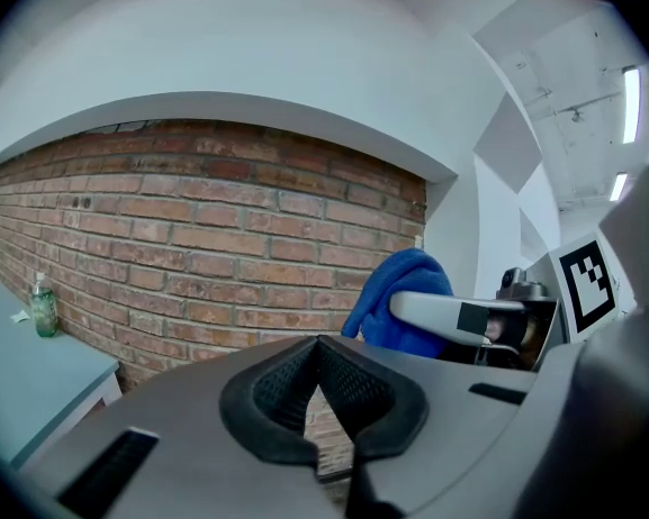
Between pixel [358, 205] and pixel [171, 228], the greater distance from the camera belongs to pixel [358, 205].
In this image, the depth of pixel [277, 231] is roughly 38.3 centimeters.
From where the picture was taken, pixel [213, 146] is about 31.8 centimeters away.
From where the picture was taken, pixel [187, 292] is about 32.1 centimeters away.
